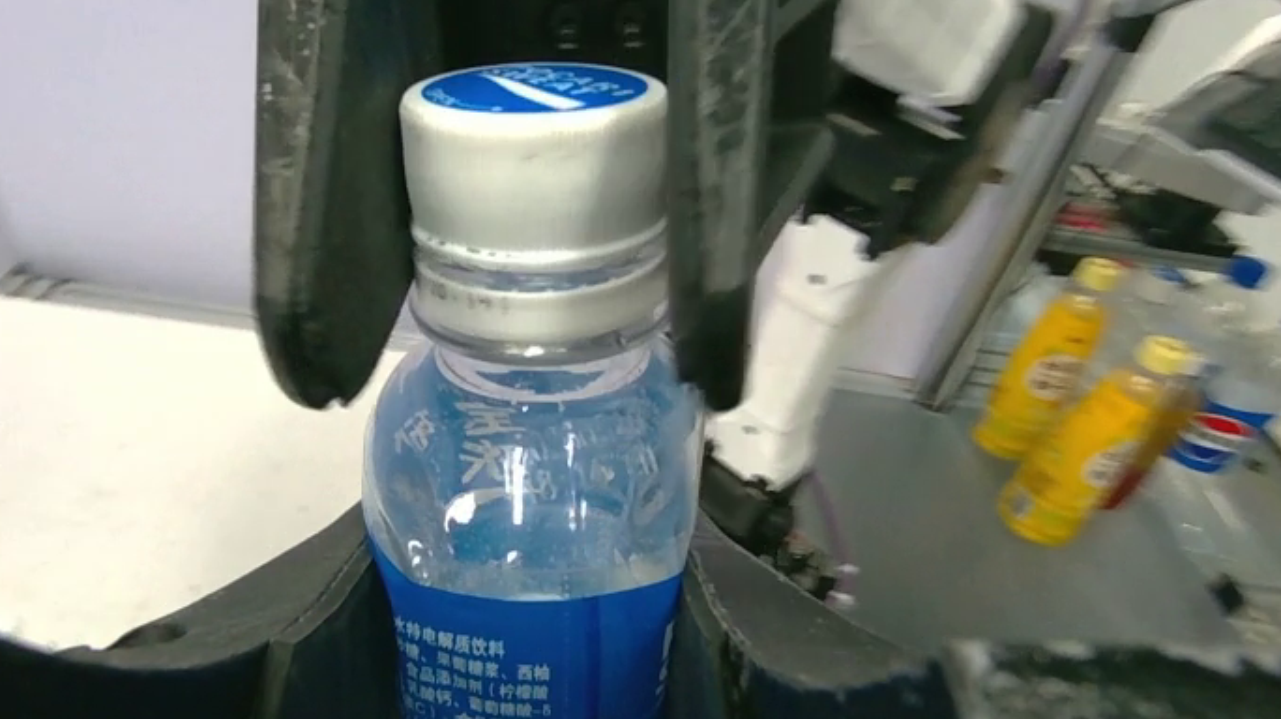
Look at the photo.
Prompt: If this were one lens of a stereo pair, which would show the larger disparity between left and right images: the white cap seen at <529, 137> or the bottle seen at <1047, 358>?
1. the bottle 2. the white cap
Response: 2

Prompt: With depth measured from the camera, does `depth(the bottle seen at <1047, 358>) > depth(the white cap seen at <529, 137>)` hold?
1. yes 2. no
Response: 1

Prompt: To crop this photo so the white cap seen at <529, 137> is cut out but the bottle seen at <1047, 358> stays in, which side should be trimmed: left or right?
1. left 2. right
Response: 1

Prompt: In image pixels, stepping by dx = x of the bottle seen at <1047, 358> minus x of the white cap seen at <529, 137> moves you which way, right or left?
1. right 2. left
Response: 1

